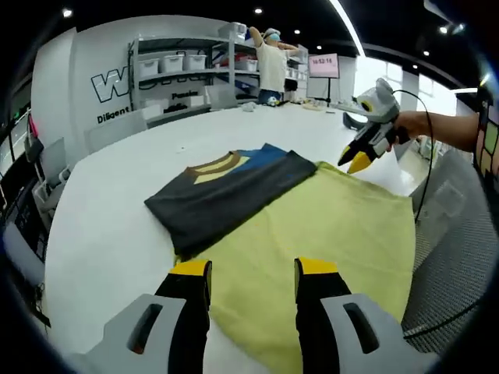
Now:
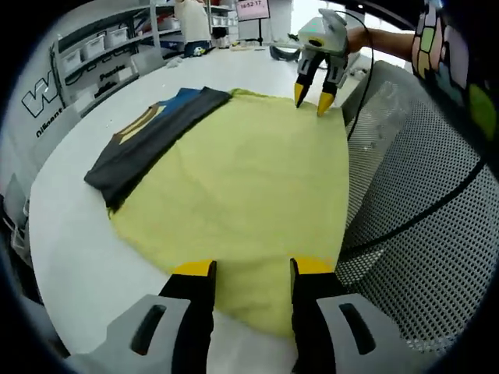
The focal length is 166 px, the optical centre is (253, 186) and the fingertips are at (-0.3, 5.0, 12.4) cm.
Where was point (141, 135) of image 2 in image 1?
[223, 185]
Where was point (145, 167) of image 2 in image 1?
[229, 226]
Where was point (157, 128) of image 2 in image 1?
[242, 184]
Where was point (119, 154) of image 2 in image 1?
[196, 196]
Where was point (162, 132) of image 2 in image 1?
[249, 191]
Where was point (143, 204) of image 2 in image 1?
[224, 266]
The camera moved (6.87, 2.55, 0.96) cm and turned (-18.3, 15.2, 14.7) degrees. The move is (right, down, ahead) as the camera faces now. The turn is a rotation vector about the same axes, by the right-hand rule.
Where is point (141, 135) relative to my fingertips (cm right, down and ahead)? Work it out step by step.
Match in image 1: (223, 185)
Lens distortion: too large to triangulate
Depth by eye ~ 23.5 cm
Right of the camera ~ -19.8 cm
Down from the camera ~ -9.1 cm
From the fingertips = (right, down, depth) - fingertips = (-19.8, -9.1, 23.5) - (-0.3, 5.0, 12.4) = (-19.5, -14.1, 11.1) cm
If I closed now, would that point be between the fingertips? no
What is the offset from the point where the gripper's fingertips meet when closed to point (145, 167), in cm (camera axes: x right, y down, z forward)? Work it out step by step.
Match in image 1: (229, 226)
Lens distortion: too large to triangulate
Depth by eye ~ 19.0 cm
Right of the camera ~ -14.7 cm
Down from the camera ~ -2.7 cm
From the fingertips = (right, down, depth) - fingertips = (-14.7, -2.7, 19.0) - (-0.3, 5.0, 12.4) = (-14.4, -7.7, 6.6) cm
If I closed now, would that point be between the fingertips? no
